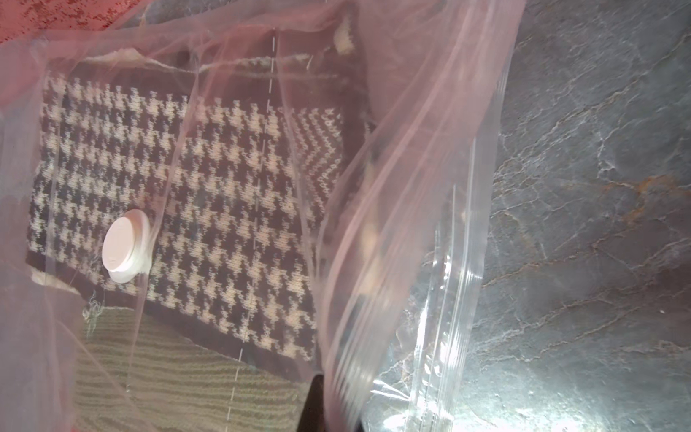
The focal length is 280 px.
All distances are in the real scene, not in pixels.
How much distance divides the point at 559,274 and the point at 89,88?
40.8cm

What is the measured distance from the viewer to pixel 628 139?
0.574 ft

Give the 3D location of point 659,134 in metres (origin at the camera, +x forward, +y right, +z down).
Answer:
(0.172, 0.178, -0.043)

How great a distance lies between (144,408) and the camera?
24.1 centimetres

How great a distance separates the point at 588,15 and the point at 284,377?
0.971 feet

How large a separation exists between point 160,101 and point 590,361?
35.3 centimetres

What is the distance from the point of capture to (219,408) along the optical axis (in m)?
0.217

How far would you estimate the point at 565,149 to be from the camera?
7.17 inches

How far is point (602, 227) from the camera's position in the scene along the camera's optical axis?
0.175 meters

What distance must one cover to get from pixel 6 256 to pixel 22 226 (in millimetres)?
45

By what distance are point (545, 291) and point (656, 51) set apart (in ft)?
0.469

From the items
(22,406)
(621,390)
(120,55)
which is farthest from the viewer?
(22,406)

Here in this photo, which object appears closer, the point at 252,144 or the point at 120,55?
the point at 252,144

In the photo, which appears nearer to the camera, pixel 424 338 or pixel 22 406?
pixel 424 338

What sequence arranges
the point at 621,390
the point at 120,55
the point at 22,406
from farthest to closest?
1. the point at 22,406
2. the point at 120,55
3. the point at 621,390

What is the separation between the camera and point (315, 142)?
0.197m

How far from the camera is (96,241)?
248 millimetres

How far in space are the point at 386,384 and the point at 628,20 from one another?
0.259 metres

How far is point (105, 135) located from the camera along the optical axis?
25.0 cm

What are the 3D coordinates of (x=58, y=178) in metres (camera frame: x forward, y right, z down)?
(0.264, -0.283, -0.035)

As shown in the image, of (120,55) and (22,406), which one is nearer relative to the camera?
(120,55)

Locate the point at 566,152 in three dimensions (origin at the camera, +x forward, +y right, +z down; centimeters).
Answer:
(18.2, 13.5, -3.6)

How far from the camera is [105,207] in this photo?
9.75 inches
